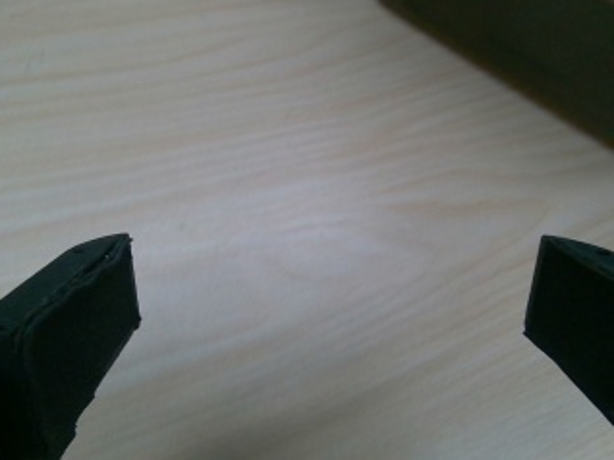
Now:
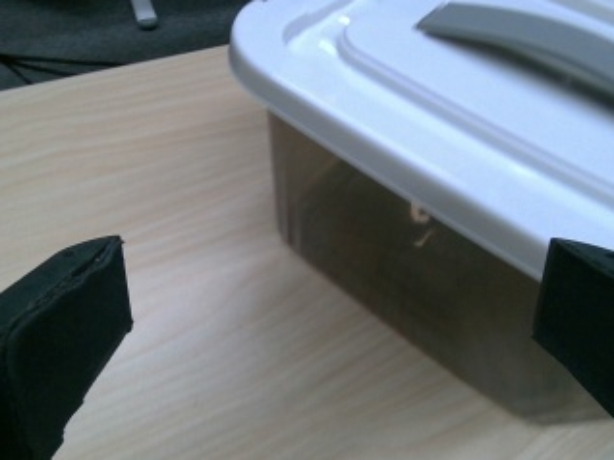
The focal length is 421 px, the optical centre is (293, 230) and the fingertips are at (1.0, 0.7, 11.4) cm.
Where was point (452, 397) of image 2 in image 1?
[568, 145]
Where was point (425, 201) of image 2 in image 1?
out of view
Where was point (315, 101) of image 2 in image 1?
out of view
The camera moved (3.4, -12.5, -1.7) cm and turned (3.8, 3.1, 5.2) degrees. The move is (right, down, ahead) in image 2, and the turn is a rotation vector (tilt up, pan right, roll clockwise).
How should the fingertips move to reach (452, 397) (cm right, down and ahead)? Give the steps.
Same point in image 1: (568, 145)
Lens distortion: small
With the camera's turn undone = (568, 145) rotated by (-3.8, -3.1, -5.2) degrees = (526, 154)
Disparity in y = 154 - 397 = -243 px
Pixels from centre = 154 - 230 = -76 px
Depth = (focal length * move down - pixels from centre * move ahead) / disparity = (421 * (-12.5) - (-76) * (-1.7)) / (-243) = (-5262.5 - 129.2) / (-243) = -5391.7 / (-243) = 22.2 cm
Right of the camera = (x - centre x) * depth / focal length = (452 - 293) * 22.2 / 421 = 8.4 cm
Down from the camera = (y - centre y) * depth / focal length = (397 - 230) * 22.2 / 421 = 8.8 cm
Offset = (right, down, depth) - fingertips = (8.4, 8.8, 22.2) - (1.0, 0.7, 11.4) = (7.4, 8.1, 10.8) cm
Between the fingers? no
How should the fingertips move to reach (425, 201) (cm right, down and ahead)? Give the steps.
Same point in image 1: out of view, so can't triangulate
Depth by eye: about 14.4 cm
Right of the camera = (x - centre x) * depth / focal length = (425 - 293) * 14.4 / 421 = 4.5 cm
Down from the camera = (y - centre y) * depth / focal length = (201 - 230) * 14.4 / 421 = -1.0 cm
Offset = (right, down, depth) - fingertips = (4.5, -1.0, 14.4) - (1.0, 0.7, 11.4) = (3.5, -1.7, 3.0) cm
Between the fingers? no
